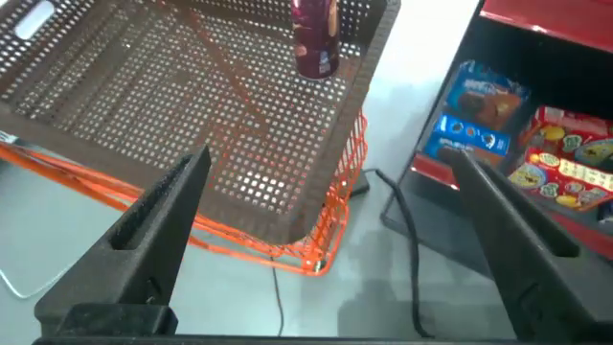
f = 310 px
Q: Could you check if pixel (x=393, y=237) is closer to the camera than 220 cm? Answer in JSON.
A: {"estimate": true}
Q: how far is pixel (x=389, y=180) from pixel (x=316, y=59) in real life
[centimeters] Answer in JSON.
A: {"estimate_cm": 82.4}
Q: How far from the camera would you say pixel (x=441, y=295) is (centimeters)? Answer in JSON.
A: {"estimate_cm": 103.3}
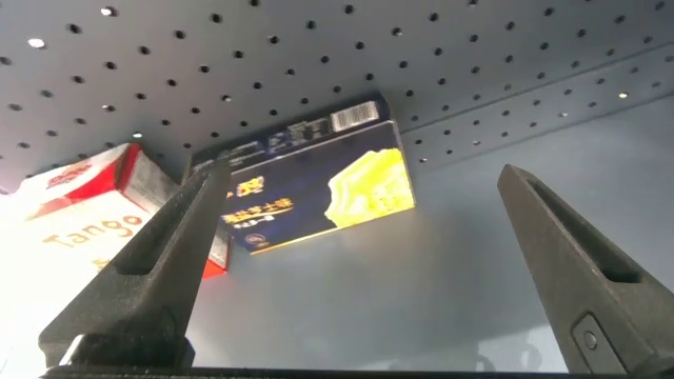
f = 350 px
Q: Could you check if pixel (x=472, y=353) is closer to the camera than 11 cm? Answer in JSON.
A: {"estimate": false}
Q: how far is pixel (x=243, y=280) from pixel (x=385, y=94) in real life
[centimeters] Answer in JSON.
A: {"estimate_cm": 20.7}
Q: How far from the camera would you say pixel (x=372, y=154) is (centimeters)? Answer in JSON.
A: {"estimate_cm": 25.4}
